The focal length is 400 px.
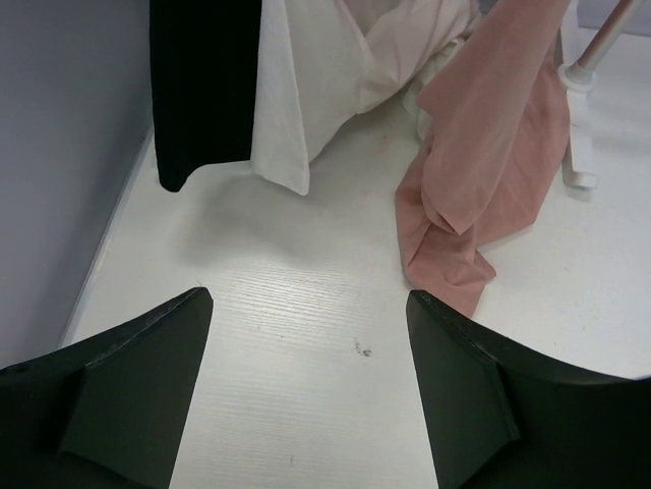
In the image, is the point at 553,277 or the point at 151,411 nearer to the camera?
the point at 151,411

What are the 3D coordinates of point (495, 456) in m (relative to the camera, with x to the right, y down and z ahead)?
(0.033, 0.039, 0.074)

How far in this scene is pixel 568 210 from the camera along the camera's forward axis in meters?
0.473

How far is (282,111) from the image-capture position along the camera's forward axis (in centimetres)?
30.0

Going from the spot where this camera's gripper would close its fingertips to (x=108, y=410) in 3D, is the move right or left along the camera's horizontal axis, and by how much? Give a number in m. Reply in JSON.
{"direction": "left", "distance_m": 0.038}

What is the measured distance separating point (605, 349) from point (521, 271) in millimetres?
111

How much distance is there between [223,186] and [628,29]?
680 mm

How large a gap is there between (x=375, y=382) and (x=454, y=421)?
29.6 cm

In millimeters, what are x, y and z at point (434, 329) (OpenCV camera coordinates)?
(32, 22, 112)

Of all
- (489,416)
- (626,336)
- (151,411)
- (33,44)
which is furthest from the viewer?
(626,336)

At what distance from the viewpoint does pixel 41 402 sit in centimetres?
6.1

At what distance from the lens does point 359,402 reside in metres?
0.372

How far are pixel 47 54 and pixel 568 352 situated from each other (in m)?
0.564

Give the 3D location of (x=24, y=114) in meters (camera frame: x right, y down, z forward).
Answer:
(-0.247, -0.113, 0.327)

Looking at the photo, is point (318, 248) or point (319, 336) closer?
point (319, 336)

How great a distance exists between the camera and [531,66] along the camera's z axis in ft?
0.902

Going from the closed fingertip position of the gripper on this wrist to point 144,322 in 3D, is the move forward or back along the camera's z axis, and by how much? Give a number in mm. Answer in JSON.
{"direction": "back", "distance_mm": 42}

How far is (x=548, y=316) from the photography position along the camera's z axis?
1.364 feet

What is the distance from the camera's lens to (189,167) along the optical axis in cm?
35.7

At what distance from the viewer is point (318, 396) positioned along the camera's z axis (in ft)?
1.222

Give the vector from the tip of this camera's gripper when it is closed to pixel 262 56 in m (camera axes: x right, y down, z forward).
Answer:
(-0.034, -0.150, 0.121)

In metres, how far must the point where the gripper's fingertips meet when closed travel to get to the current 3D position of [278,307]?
0.264

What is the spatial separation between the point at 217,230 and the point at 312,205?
0.366 ft

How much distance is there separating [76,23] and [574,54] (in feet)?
2.074

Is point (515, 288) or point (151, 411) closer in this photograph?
point (151, 411)

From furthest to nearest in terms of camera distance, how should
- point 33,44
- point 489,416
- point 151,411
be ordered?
point 33,44 > point 151,411 > point 489,416

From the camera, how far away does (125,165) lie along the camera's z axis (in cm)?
47.5
